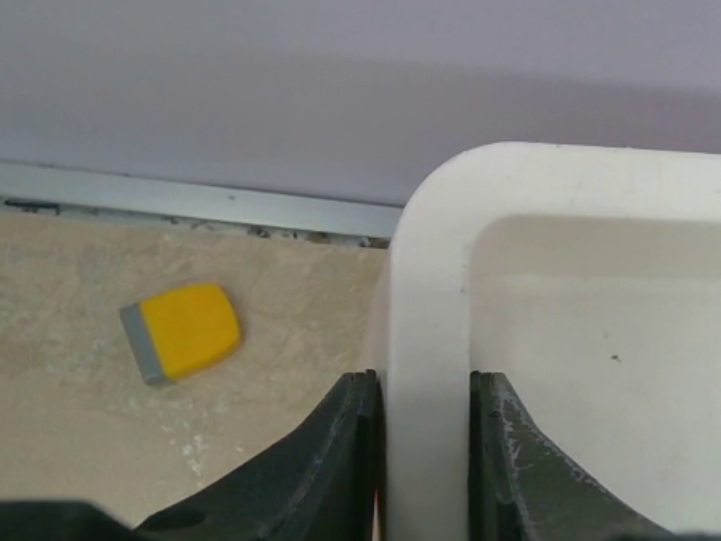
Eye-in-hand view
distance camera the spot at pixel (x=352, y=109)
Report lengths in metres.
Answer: 0.353 m
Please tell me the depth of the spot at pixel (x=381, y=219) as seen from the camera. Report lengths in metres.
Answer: 0.436 m
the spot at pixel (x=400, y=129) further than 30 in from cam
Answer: no
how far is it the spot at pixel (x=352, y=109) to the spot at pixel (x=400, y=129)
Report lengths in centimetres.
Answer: 2.8 cm
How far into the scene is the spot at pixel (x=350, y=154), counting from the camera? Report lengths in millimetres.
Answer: 394 mm
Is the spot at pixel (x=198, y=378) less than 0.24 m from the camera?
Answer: no
